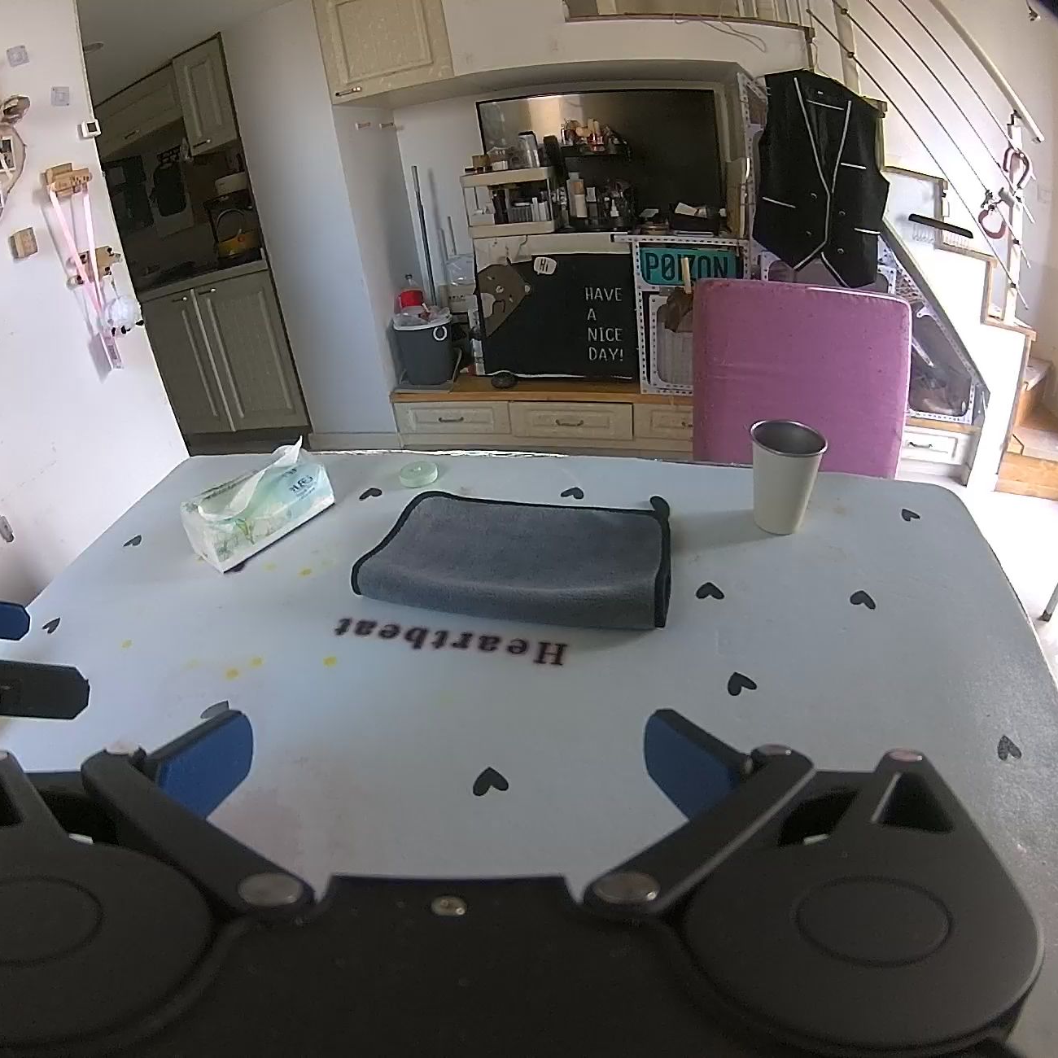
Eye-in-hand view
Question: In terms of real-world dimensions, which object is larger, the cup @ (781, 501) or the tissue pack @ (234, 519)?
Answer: the tissue pack

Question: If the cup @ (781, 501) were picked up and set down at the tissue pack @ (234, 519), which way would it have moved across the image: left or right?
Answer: left

